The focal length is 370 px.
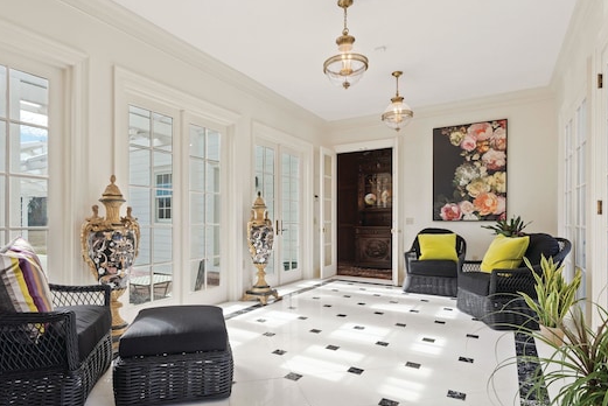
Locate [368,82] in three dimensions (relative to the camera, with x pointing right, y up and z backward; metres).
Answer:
(0.79, 1.50, -4.71)

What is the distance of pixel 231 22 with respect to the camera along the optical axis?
10.7 ft

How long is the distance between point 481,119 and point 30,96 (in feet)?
17.6

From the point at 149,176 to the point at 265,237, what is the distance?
1.58m

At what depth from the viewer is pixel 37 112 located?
2659 millimetres

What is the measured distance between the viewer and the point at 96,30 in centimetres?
293

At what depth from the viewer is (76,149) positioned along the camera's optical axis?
109 inches

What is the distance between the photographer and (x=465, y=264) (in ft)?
16.4

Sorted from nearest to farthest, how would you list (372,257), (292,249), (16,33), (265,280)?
(16,33) → (265,280) → (292,249) → (372,257)

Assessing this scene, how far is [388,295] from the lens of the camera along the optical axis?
4.96m

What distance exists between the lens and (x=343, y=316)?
388 cm

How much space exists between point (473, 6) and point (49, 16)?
3.22m

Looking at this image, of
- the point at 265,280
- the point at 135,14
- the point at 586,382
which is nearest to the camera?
the point at 586,382

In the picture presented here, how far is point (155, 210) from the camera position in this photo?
3593 millimetres

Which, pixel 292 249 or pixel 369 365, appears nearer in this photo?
pixel 369 365

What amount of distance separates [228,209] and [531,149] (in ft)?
13.5

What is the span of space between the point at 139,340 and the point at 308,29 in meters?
2.86

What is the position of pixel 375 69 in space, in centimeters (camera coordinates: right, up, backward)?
(80, 152, -432)

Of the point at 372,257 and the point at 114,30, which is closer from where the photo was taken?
the point at 114,30

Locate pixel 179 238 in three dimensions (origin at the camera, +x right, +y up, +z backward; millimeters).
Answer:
(-1296, -369, -3795)

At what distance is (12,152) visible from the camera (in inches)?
98.5

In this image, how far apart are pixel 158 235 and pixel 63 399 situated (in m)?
1.98

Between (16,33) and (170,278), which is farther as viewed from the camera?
(170,278)
